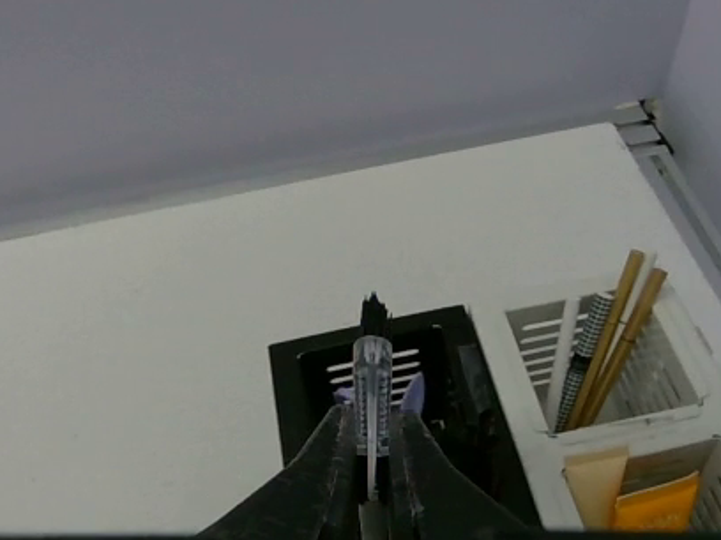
Where along the depth axis is the spot at column 430, row 316, counting from the camera?
A: 0.177 metres B: 1.549 metres C: 0.365 metres D: 0.752 metres
C
Where along the depth axis is the spot at column 267, row 41, counting from the camera?
A: 0.300 metres B: 0.566 metres
B
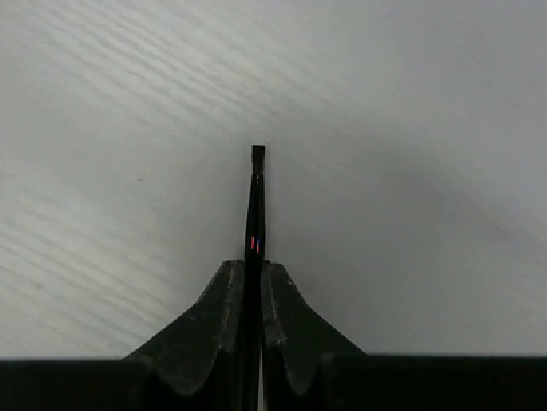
Where along the depth axis is the spot at column 535, row 16, counting from the camera?
A: 0.149 metres B: 0.327 metres C: 0.068 metres
A
Where along the depth axis is the spot at column 193, row 48, counting from the camera?
A: 0.071 metres B: 0.035 metres C: 0.017 metres D: 0.144 metres
D
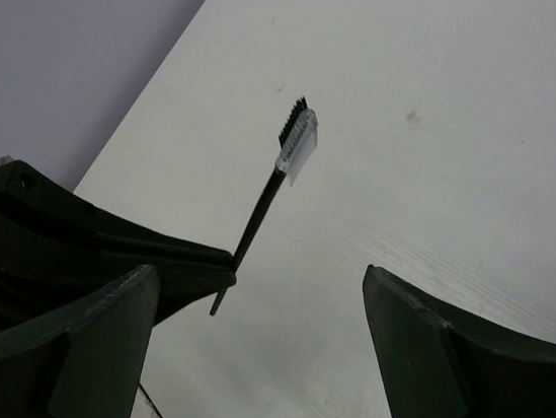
Where along the depth axis is the spot at column 166, row 381, counting from the camera?
A: 0.787 metres B: 0.462 metres C: 1.339 metres D: 2.280 metres
B
Where along the depth axis is the spot at column 408, row 39, counting from the camera?
A: 0.476 metres B: 1.023 metres C: 4.721 metres D: 2.197 metres
A
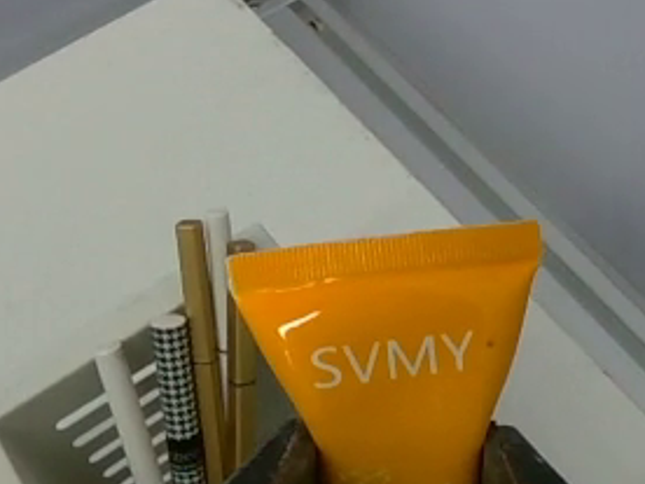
Where along the depth axis is the spot at column 101, row 384, counting from the camera?
A: 0.370 metres B: 0.257 metres C: 0.178 metres
B
Where along the depth axis is the spot at column 146, row 148, counting from the camera?
A: 0.466 metres B: 0.323 metres C: 0.673 metres D: 0.224 metres
A
